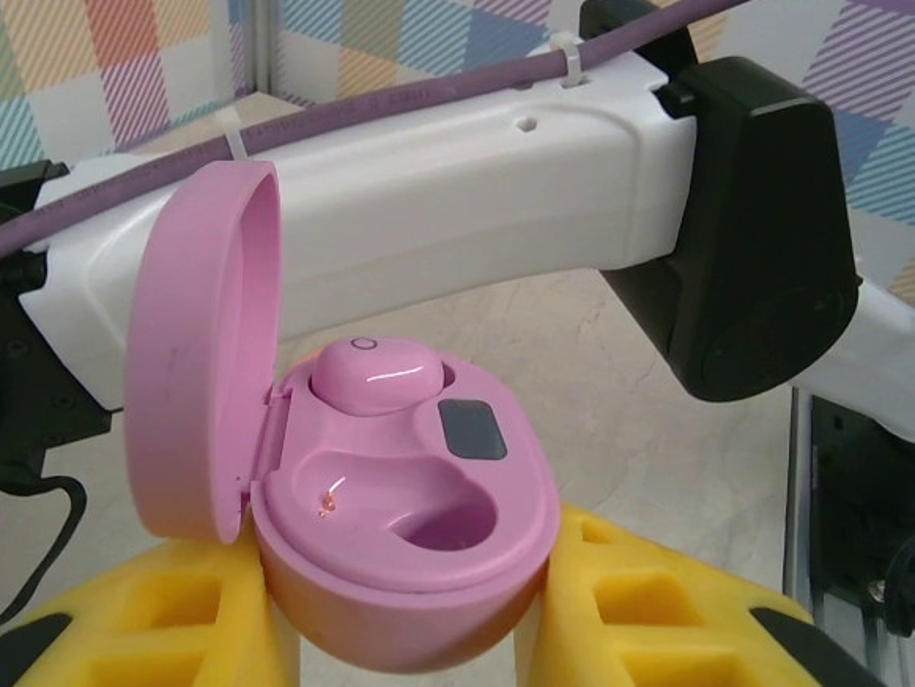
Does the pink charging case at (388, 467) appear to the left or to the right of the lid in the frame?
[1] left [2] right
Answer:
2
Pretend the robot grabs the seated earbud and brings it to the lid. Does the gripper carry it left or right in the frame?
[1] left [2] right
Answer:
1
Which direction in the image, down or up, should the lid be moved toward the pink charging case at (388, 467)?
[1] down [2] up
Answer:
1
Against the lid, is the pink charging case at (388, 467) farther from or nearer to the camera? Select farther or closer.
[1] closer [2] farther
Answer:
2
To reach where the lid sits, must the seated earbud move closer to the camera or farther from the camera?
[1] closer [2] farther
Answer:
1
